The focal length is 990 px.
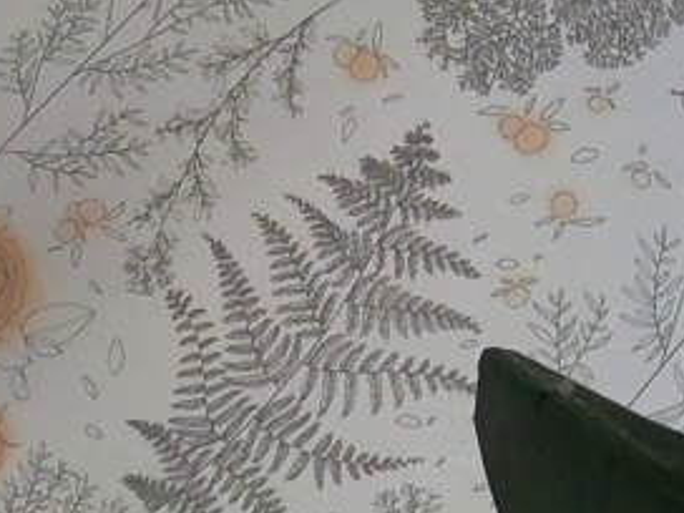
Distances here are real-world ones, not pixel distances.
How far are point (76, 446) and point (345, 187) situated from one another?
0.414ft

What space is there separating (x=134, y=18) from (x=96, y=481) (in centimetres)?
16.0

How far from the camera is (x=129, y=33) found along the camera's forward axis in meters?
0.335

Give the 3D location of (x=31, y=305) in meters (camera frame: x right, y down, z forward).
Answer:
(-0.106, 0.017, 0.326)

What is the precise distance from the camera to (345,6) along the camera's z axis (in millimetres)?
342

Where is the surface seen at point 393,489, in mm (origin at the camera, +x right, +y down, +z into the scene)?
(16, 76, 332)

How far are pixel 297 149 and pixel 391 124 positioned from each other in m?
0.032

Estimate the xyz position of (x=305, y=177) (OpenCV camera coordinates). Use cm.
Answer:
(-1.3, -2.7, 33.7)

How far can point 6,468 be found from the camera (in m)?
0.322

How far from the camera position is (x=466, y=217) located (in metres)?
0.340

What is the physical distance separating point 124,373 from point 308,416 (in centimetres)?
6.3

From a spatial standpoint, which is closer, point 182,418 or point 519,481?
point 519,481

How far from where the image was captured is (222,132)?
0.336 m

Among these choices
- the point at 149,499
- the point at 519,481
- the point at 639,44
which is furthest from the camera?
the point at 639,44

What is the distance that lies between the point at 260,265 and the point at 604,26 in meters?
0.140

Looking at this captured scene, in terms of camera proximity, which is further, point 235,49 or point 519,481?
point 235,49

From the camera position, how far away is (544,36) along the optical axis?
34.7 centimetres

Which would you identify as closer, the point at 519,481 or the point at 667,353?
the point at 519,481

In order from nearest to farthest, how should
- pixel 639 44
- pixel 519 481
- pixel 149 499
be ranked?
pixel 519 481, pixel 149 499, pixel 639 44

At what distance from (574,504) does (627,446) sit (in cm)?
1.4

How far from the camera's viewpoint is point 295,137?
33.8 centimetres

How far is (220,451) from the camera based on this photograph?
0.328 meters

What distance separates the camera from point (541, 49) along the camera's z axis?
0.346 m
